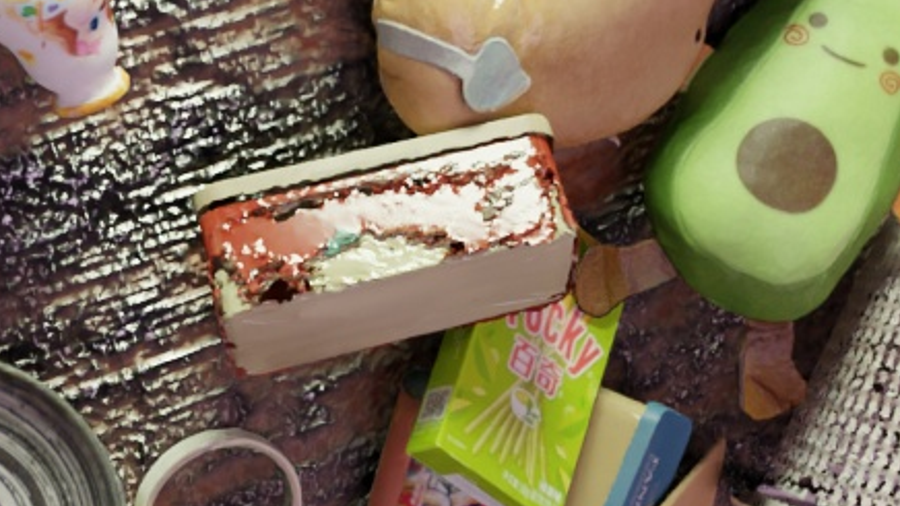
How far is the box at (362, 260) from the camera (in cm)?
87.2
